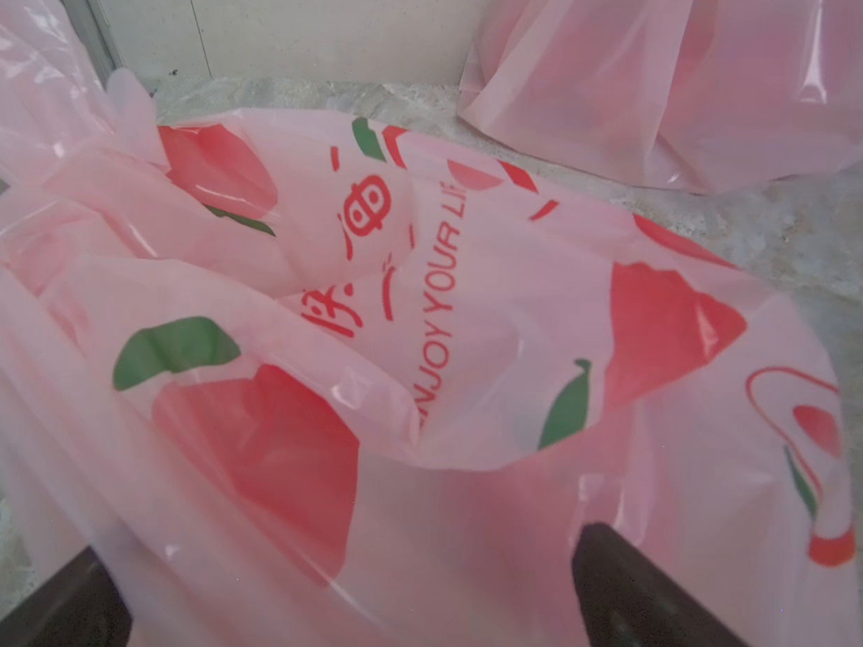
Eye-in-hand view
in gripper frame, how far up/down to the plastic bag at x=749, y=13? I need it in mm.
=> up 90 mm
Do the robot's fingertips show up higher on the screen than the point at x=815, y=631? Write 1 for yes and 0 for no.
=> 1
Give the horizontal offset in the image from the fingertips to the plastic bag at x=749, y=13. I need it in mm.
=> right 175 mm
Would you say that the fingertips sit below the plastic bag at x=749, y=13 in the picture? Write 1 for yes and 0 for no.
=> 1
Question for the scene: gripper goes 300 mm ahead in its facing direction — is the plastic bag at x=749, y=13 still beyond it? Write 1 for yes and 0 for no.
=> 0
